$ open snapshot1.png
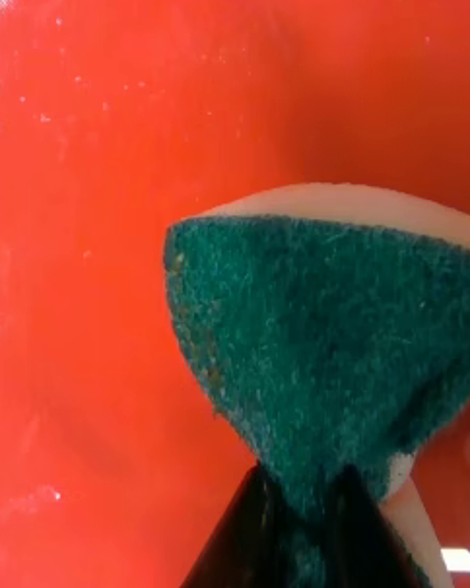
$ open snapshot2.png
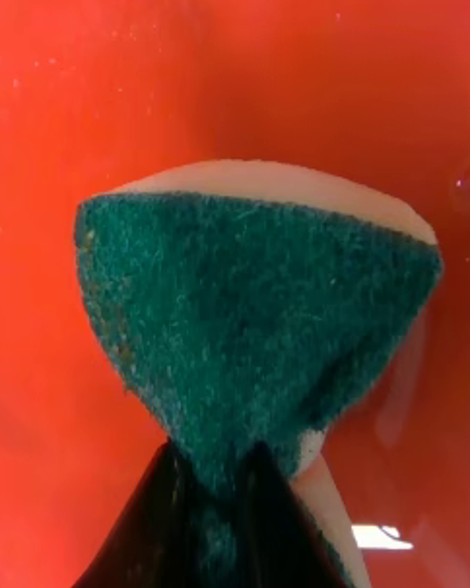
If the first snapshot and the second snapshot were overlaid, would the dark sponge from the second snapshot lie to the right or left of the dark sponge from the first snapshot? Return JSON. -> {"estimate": "left"}
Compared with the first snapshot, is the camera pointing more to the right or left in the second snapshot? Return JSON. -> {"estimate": "right"}
